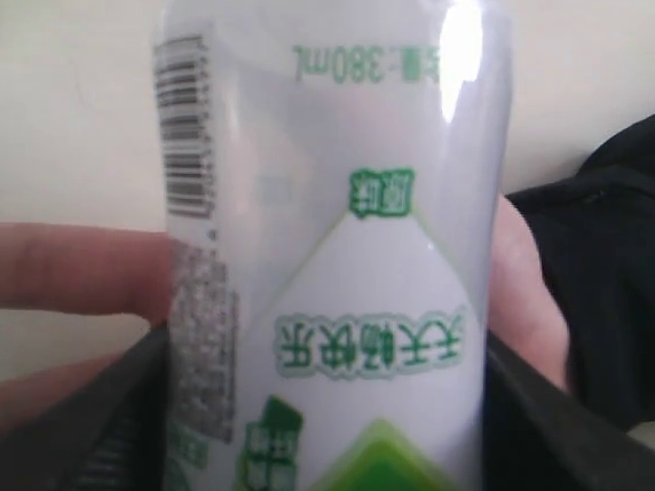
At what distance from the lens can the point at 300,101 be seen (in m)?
0.074

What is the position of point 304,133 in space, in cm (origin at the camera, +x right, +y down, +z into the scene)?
(-0.3, -1.5, 7.5)

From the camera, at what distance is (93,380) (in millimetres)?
90

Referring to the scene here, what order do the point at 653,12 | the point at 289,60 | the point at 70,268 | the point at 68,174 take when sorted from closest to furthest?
the point at 289,60 < the point at 70,268 < the point at 68,174 < the point at 653,12

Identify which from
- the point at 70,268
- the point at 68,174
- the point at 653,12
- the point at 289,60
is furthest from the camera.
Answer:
the point at 653,12

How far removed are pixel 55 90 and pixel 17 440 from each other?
0.551 ft

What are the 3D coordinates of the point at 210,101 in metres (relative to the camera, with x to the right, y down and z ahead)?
(-0.016, -0.020, 0.077)

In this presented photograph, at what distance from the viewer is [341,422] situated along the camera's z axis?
3.11 inches

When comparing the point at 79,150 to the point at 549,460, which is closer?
the point at 549,460

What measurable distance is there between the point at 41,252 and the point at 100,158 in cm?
9.9

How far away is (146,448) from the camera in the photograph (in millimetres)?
92

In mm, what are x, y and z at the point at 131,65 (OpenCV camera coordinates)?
(-77, -71, 219)

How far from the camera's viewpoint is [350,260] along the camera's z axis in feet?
0.254

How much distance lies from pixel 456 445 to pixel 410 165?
0.142ft

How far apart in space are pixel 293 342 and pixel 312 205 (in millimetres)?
19

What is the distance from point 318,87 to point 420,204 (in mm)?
21

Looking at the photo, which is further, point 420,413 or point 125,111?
point 125,111

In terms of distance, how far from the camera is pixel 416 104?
0.248 feet

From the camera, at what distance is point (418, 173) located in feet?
0.256

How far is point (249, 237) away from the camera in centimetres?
7.8

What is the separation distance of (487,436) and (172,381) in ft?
0.176

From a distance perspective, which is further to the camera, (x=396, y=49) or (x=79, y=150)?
(x=79, y=150)

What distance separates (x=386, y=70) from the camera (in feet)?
0.242
